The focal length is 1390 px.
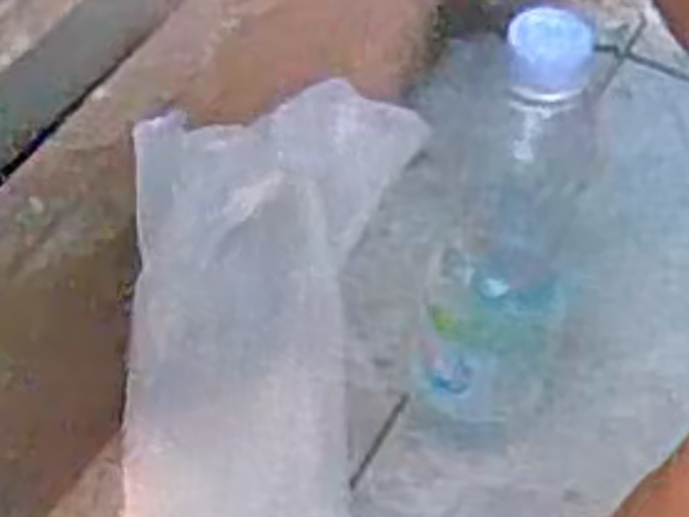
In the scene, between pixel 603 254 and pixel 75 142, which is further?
pixel 603 254

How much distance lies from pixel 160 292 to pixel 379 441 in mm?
204

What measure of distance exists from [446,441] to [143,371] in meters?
0.21

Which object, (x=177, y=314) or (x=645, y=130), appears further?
(x=645, y=130)

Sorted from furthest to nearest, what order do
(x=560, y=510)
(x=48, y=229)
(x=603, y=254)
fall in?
(x=603, y=254), (x=560, y=510), (x=48, y=229)

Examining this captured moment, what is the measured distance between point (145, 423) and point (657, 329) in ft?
1.08

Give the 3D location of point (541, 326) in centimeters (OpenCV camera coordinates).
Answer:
(10.5, 3.7, 74.8)

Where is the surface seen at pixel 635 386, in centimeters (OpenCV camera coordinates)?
(15.0, 6.7, 72.6)

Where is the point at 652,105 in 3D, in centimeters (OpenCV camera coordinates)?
(18.5, -9.2, 85.7)

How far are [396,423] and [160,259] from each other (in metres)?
0.23

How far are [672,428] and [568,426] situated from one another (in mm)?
54

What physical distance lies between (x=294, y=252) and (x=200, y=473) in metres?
0.11

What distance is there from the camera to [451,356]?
720 millimetres

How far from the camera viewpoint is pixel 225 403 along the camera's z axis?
1.770 feet

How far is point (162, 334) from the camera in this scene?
0.51 m

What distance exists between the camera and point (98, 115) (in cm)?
48.4

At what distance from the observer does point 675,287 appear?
0.77 m

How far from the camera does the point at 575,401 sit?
2.346 ft

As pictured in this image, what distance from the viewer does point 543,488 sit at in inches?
26.59

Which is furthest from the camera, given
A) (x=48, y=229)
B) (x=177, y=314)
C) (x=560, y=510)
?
(x=560, y=510)

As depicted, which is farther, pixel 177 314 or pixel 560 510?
pixel 560 510

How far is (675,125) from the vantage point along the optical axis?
84.4 cm

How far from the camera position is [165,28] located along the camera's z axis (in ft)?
1.67
